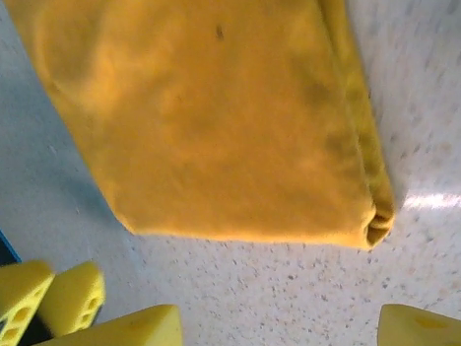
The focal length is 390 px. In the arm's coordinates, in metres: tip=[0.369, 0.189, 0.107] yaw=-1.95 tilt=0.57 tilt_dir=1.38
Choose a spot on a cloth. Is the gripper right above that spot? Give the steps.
Cloth: at (196, 61)
Spot straight below the gripper: (398, 159)
Error right in the image ≈ -0.096 m
Error up in the image ≈ 0.032 m
Image right, in the arm's axes = (cos(yaw), sin(yaw)) = (cos(-1.95), sin(-1.95)) = (-0.370, -0.929)
Image up, in the arm's axes = (-sin(yaw), cos(yaw)) = (0.929, -0.370)
Move = error right × image right + error up × image up = -0.096 × (-0.370, -0.929) + 0.032 × (0.929, -0.370) = (0.065, 0.077) m
Target = tip + move = (0.369, 0.189) + (0.065, 0.077) = (0.434, 0.266) m
Length of the move = √(0.065² + 0.077²) = 0.101 m
Lined up (within 0.02 m)? 0.101 ≥ 0.02, so no
